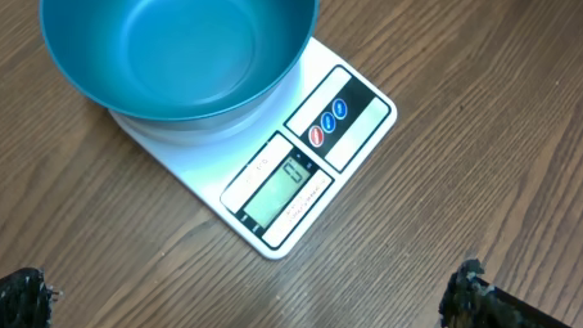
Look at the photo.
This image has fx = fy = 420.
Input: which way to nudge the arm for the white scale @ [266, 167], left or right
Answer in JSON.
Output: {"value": "right"}
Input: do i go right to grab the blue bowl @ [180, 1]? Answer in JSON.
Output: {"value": false}
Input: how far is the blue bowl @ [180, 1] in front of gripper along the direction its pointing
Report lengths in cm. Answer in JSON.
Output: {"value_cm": 26.3}
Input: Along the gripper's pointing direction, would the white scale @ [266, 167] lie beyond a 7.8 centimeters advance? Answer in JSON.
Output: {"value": true}
